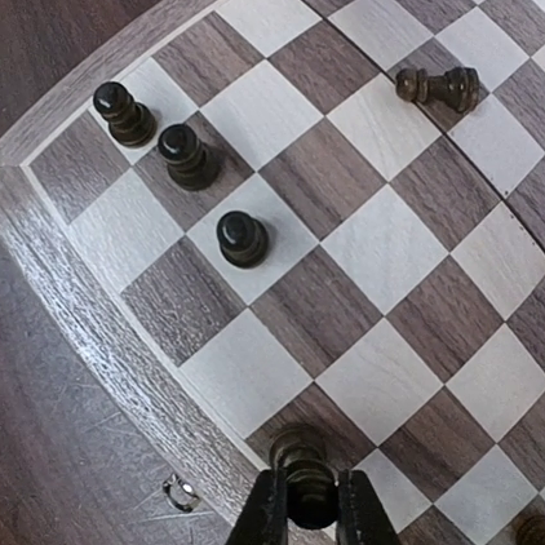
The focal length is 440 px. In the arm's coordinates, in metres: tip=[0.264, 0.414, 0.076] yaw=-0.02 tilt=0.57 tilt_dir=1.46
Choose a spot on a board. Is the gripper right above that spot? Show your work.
Board: at (477, 298)
Going straight down, the gripper lands at: (311, 492)
Gap right in the picture ≈ 0.057 m
Gap up in the picture ≈ 0.046 m
Picture right, in the arm's axes = (cos(yaw), sin(yaw)) = (cos(-0.02), sin(-0.02)) = (1.000, -0.020)
Picture up, in the arm's axes = (-sin(yaw), cos(yaw)) = (0.020, 1.000)
Move = gap right × picture right + gap up × picture up = 0.057 × (1.000, -0.020) + 0.046 × (0.020, 1.000) = (0.058, 0.045) m
Target = tip + move = (0.264, 0.414) + (0.058, 0.045) = (0.322, 0.459) m
Distance to move = √(0.058² + 0.045²) = 0.073 m
Lined up (within 0.02 m)? 0.073 ≥ 0.02, so no
